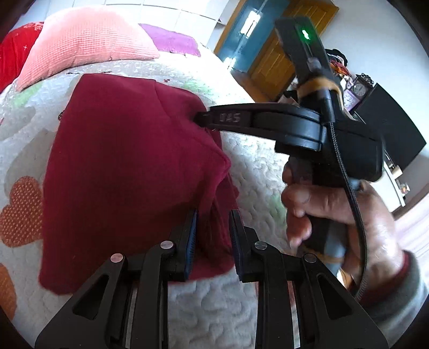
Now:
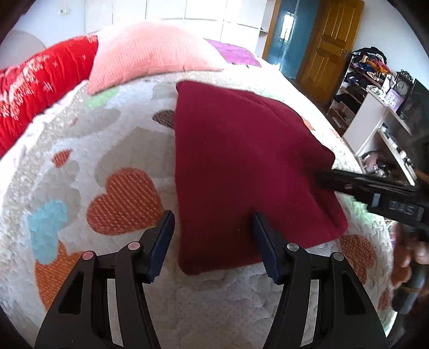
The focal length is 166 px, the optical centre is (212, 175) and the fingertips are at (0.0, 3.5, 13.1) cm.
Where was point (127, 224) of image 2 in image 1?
[21, 237]
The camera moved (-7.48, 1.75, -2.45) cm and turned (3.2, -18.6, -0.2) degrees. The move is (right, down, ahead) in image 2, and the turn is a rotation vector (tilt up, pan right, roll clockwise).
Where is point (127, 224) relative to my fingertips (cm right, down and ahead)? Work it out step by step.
Match in image 1: (21, 237)
Lens distortion: too large to triangulate
Estimated depth: about 14.5 cm
Right of the camera: about -8.4 cm
Down from the camera: about 4.9 cm
From the fingertips = (right, down, depth) - fingertips = (-8.4, 4.9, 14.5) - (0.0, 3.5, 13.1) = (-8.4, 1.4, 1.4) cm
Would the fingertips close on that exact spot? no
